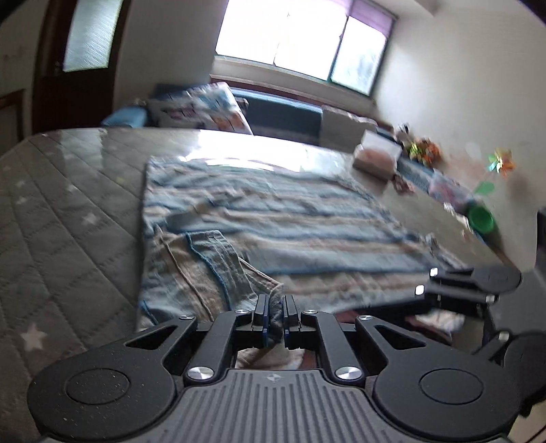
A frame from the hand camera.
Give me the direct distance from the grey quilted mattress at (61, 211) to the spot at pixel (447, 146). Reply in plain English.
I'd say 2.63 meters.
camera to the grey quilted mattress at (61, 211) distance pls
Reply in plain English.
0.23 meters.
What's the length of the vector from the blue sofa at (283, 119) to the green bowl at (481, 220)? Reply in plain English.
1.80 meters
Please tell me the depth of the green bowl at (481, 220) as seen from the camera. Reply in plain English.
1.52 meters.
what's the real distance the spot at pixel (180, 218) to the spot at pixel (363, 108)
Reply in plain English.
They're about 3.20 meters apart.
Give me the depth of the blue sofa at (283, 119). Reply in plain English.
Approximately 1.89 meters.
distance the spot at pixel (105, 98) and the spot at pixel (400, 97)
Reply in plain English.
2.98 meters or so.
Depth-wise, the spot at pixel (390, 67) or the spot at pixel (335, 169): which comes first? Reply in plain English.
Going with the spot at pixel (335, 169).
